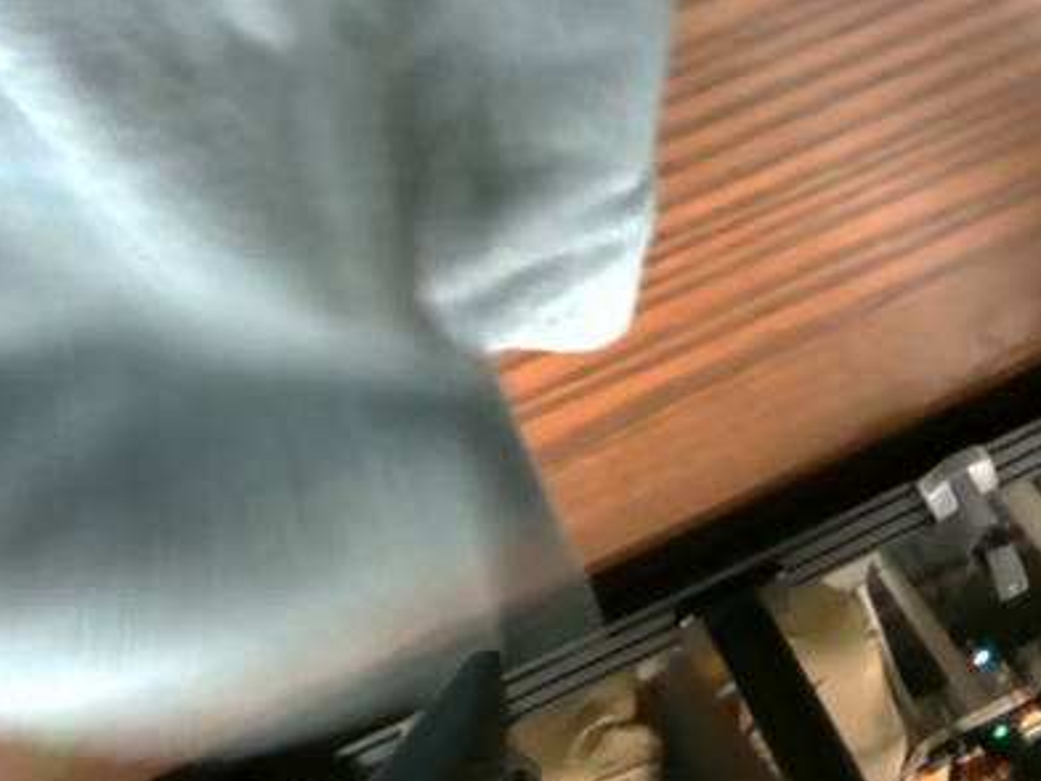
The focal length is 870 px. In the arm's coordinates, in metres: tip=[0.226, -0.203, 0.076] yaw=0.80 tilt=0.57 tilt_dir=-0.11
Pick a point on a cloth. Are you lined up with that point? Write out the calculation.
Cloth: at (192, 168)
Where the gripper would land: (394, 209)
Error right in the image ≈ -0.029 m
Error up in the image ≈ 0.015 m
Image right, in the arm's axes = (cos(yaw), sin(yaw)) = (cos(0.80), sin(0.80)) = (0.697, 0.717)
Image up, in the arm's axes = (-sin(yaw), cos(yaw)) = (-0.717, 0.697)
Move = error right · image right + error up · image up = -0.029 · (0.697, 0.717) + 0.015 · (-0.717, 0.697) = (-0.031, -0.010) m
Goal = tip + move = (0.226, -0.203) + (-0.031, -0.010) = (0.195, -0.213) m
Distance to move = √((-0.031)² + (-0.010)²) = 0.033 m
Lined up (within 0.02 m)? 0.033 ≥ 0.02, so no
